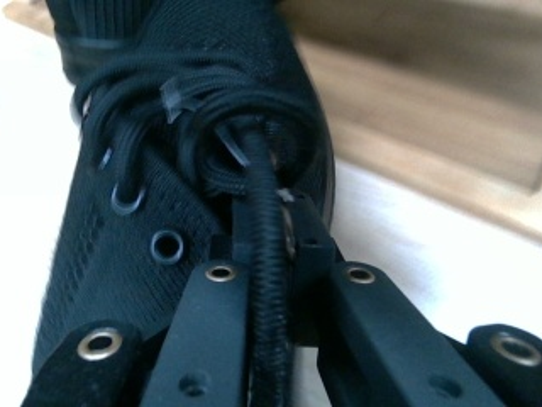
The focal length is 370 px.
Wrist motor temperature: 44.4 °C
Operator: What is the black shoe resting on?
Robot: The shoe is resting on a pale, whitish surface.
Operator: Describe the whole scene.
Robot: A black lace-up shoe with a textured upper rests on a bright, pale surface. A black gripper reaches in from the bottom of the view, with a black shoelace running between its jaws. A light-coloured wooden object is in the background at the upper right.
Operator: So how far away from us is the point at <442, 321> in this picture in cm?
Robot: 17.0
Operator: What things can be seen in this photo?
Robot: A black lace-up shoe, a black gripper holding a shoelace, a pale surface and a light wooden object are in view.
Operator: Along the viewing direction, how far away is the point near <463, 102> in cm?
Robot: 22.6
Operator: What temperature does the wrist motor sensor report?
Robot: The wrist motor sensor reports 44.4 °C.
